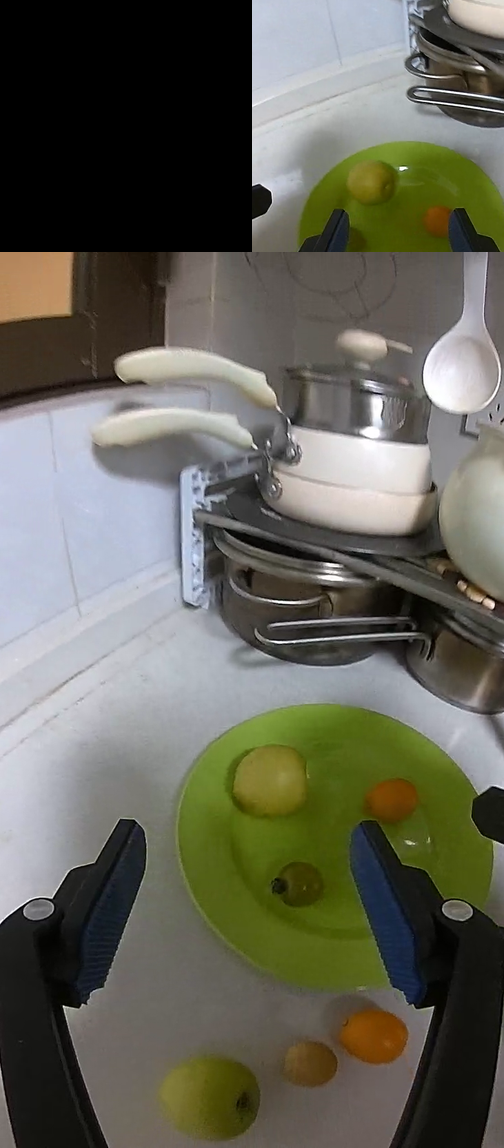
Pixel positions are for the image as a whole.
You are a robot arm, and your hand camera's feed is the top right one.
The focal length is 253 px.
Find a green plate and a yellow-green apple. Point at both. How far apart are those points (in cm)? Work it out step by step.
Green plate: pixel (477, 192), depth: about 26.6 cm
Yellow-green apple: pixel (373, 183), depth: about 25.9 cm
Difference across the image: about 11.4 cm
Depth difference = 26.6 - 25.9 = 0.7 cm
Straight-line distance = sqrt(difference across the image^2 + depth difference^2) = sqrt(11.4^2 + 0.7^2) = 11.4 cm
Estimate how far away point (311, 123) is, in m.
0.399
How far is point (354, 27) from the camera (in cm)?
38.7
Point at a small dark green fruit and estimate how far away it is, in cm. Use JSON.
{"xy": [355, 239], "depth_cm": 24.7}
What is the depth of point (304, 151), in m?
0.357
